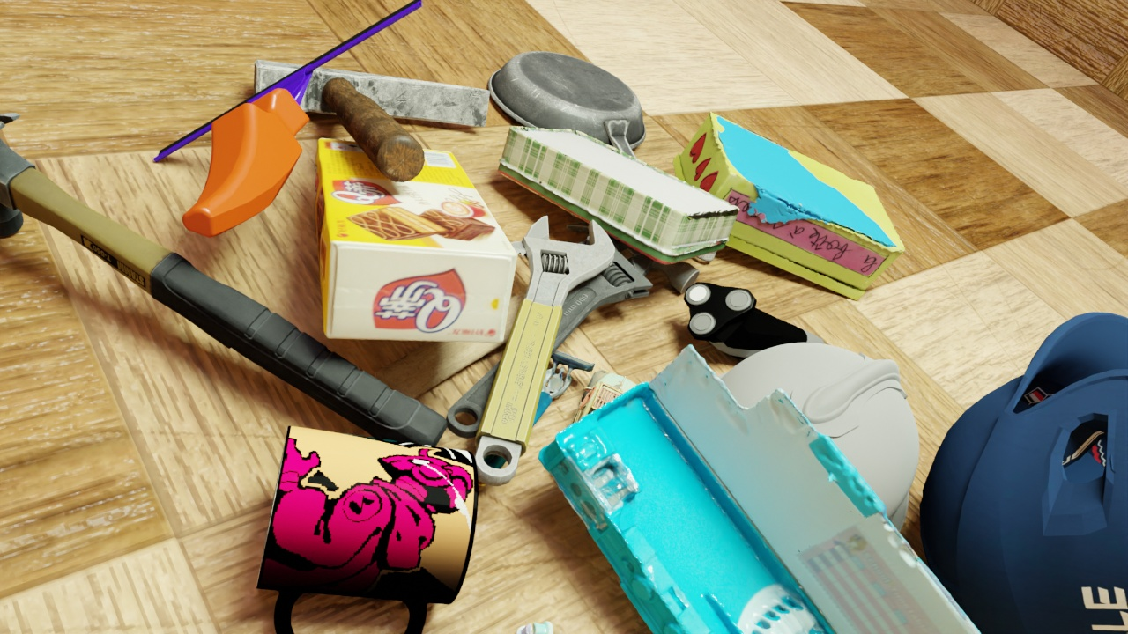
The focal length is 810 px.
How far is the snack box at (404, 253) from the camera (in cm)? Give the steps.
Edges: (425, 149), (424, 341)
Physical span ≈ 13.3 cm
Span in pixels = √((425 - 424)² + (341 - 149)²) = 192 px
Distance = focal length · physical span / span in pixels = 810 · 13.3 / 192 = 56.1 cm
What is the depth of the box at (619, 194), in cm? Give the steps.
Edges: (505, 142), (722, 245)
Physical span ≈ 21.9 cm
Span in pixels = √((722 - 505)² + (245 - 142)²) = 240 px
Distance = focal length · physical span / span in pixels = 810 · 21.9 / 240 = 73.9 cm
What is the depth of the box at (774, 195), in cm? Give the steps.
Edges: (675, 157), (894, 259)
Physical span ≈ 24.9 cm
Span in pixels = √((894 - 675)² + (259 - 157)²) = 242 px
Distance = focal length · physical span / span in pixels = 810 · 24.9 / 242 = 83.3 cm
